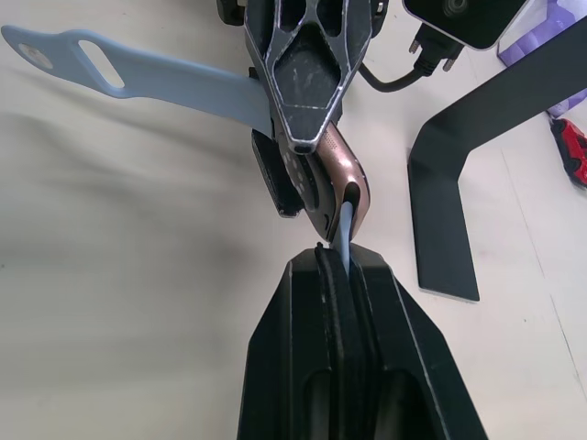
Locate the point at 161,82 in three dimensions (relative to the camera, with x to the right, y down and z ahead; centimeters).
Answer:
(-3.9, -4.1, 11.0)

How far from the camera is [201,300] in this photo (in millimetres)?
144

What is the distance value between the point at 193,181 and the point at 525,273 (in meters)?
0.272

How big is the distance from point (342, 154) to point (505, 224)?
11.06 inches

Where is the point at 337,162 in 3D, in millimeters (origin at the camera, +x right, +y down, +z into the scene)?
(11, -12, 78)

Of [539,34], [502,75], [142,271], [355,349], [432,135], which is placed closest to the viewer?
[355,349]

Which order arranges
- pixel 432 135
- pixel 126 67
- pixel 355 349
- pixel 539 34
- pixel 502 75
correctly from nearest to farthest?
pixel 355 349
pixel 126 67
pixel 502 75
pixel 432 135
pixel 539 34

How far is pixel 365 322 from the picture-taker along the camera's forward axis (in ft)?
0.214

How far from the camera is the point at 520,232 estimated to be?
308 mm

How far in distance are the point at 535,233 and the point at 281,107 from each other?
1.109 ft

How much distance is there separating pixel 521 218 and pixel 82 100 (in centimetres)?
34.3

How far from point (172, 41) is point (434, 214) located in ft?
0.631

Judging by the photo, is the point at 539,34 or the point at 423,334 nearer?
the point at 423,334

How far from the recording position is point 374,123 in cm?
25.4

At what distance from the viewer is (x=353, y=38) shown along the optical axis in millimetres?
76

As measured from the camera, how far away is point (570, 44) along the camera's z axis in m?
0.182

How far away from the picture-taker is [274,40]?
74mm

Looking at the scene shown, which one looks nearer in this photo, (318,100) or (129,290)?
(318,100)

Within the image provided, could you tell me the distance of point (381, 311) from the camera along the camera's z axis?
0.215 feet

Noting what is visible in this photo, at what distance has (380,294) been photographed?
69 mm

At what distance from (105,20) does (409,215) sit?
0.657 ft

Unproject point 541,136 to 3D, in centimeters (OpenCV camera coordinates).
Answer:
(30.5, -9.7, 42.8)

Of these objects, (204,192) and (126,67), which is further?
(204,192)
